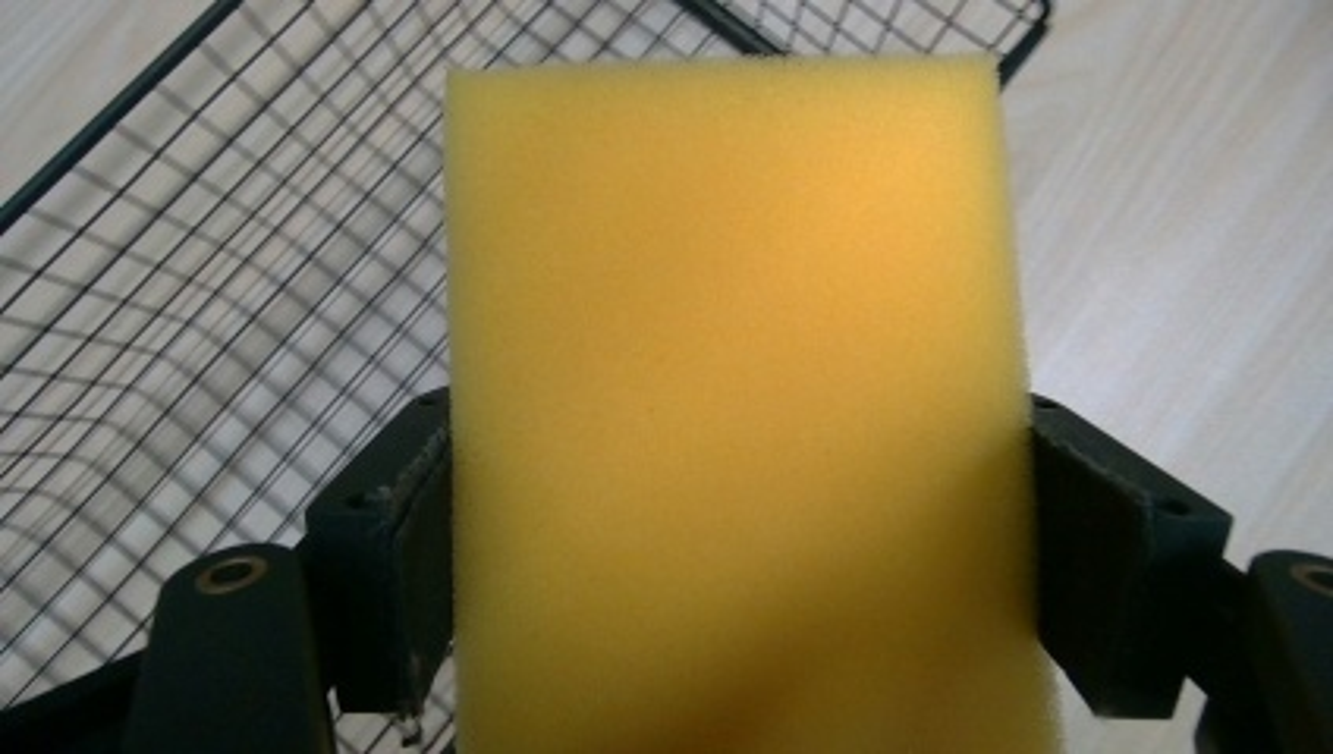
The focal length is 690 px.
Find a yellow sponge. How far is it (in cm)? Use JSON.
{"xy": [743, 504], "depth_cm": 7.6}
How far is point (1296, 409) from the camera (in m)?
0.220
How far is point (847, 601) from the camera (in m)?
0.076
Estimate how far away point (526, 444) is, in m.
0.077
